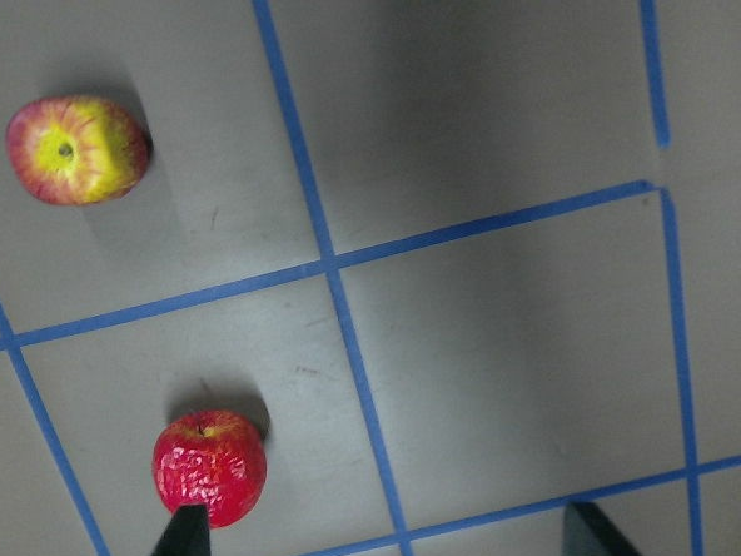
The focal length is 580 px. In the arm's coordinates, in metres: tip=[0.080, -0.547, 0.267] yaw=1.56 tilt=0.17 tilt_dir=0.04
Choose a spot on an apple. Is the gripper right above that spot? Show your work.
Apple: at (78, 149)
Going straight down, the gripper lands at: (357, 283)
Offset right in the image ~ -0.157 m
Offset up in the image ~ 0.096 m
Image right, in the arm's axes = (cos(yaw), sin(yaw)) = (cos(1.56), sin(1.56)) = (0.011, 1.000)
Image up, in the arm's axes = (-sin(yaw), cos(yaw)) = (-1.000, 0.011)
Move = offset right * image right + offset up * image up = -0.157 * (0.011, 1.000) + 0.096 * (-1.000, 0.011) = (-0.098, -0.156) m
Target = tip + move = (0.080, -0.547) + (-0.098, -0.156) = (-0.018, -0.703) m
Length of the move = sqrt((-0.098)**2 + (-0.156)**2) = 0.184 m
Lined up (within 0.02 m)? 0.184 >= 0.02, so no
